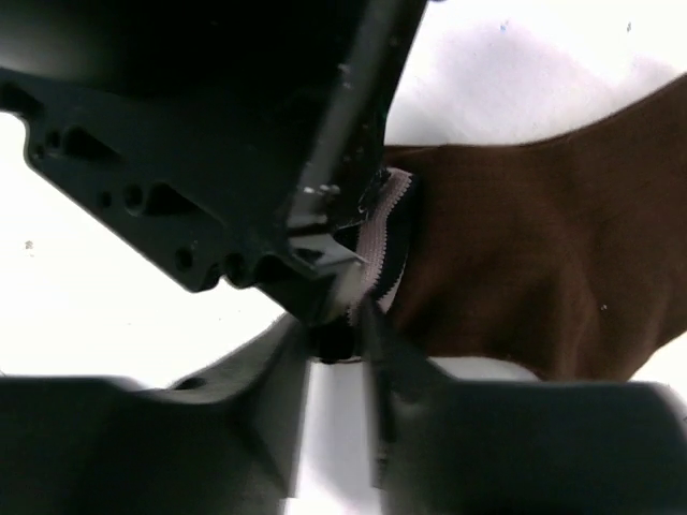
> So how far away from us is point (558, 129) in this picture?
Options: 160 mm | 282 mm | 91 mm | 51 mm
160 mm
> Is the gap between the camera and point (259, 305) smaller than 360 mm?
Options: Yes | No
Yes
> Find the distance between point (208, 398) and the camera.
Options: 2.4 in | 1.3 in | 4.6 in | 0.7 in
2.4 in
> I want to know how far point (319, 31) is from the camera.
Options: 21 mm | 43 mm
43 mm
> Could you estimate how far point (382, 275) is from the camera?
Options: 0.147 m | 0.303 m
0.147 m
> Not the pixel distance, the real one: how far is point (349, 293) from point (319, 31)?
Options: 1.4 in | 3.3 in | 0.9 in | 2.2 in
1.4 in
